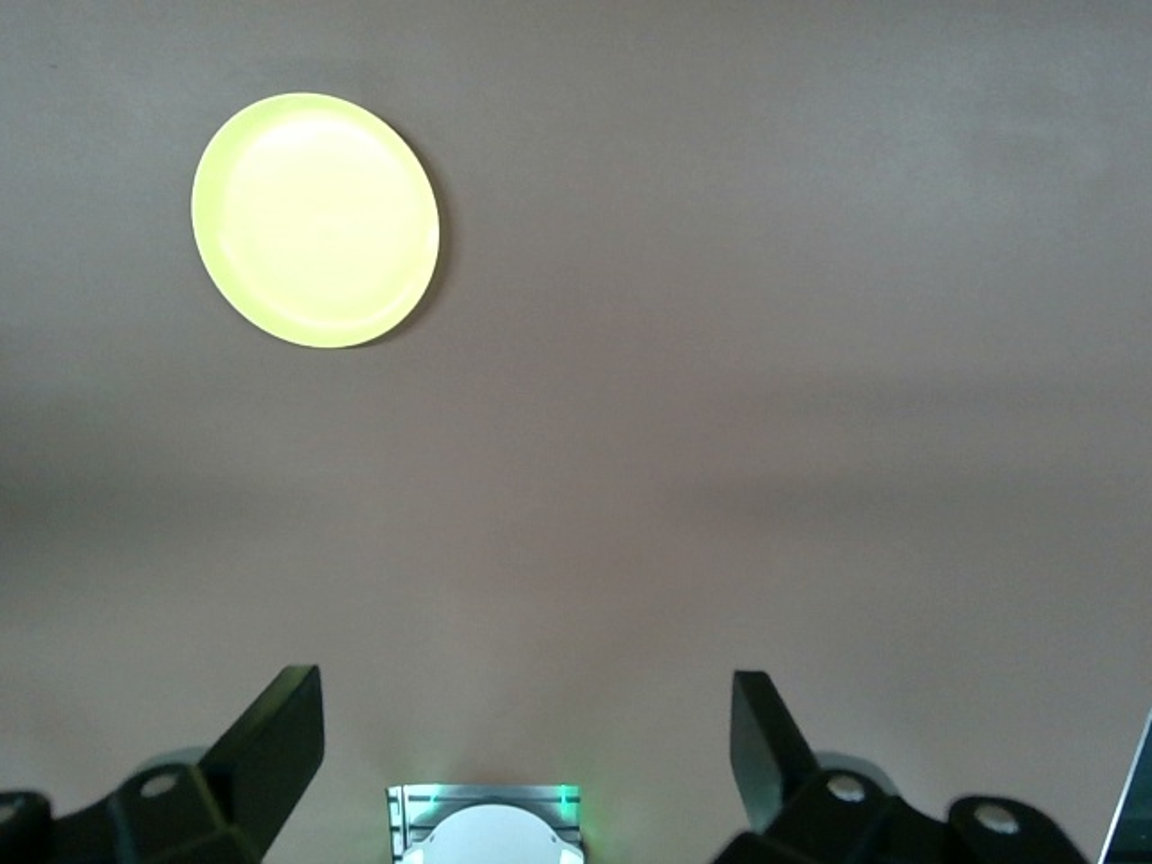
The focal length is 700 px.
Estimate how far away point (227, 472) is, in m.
0.60
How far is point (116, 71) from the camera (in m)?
0.50
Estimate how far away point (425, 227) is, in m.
0.53
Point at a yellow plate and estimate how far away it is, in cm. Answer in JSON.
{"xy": [314, 202], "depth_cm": 53.1}
